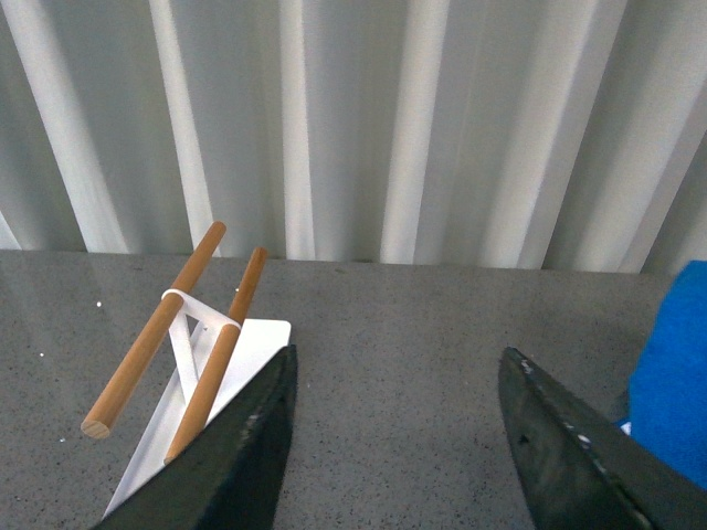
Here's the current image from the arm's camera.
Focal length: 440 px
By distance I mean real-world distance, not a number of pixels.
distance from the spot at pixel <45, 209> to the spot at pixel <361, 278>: 48.1 centimeters
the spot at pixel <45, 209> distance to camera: 65.0 centimeters
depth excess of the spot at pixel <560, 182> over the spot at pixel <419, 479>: 22.8 centimeters
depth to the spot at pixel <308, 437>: 39.4 centimeters
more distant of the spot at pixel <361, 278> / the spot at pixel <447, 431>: the spot at pixel <361, 278>
